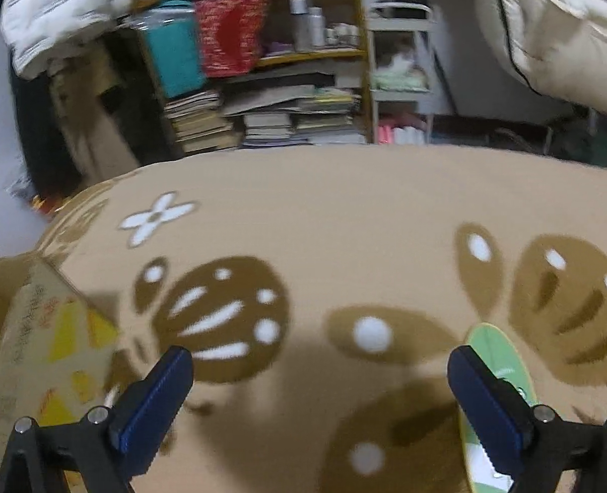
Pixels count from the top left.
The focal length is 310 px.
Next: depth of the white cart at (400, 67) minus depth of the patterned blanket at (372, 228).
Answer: ~55.5 centimeters.
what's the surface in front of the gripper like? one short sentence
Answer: It's a tan fabric surface with a brown and white butterfly-like print.
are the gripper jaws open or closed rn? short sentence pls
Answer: The gripper jaws are wide open.
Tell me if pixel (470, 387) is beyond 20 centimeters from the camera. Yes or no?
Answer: No.
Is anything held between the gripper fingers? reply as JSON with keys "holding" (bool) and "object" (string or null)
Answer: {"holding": false, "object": null}
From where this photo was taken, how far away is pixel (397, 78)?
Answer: ~83.7 centimeters.
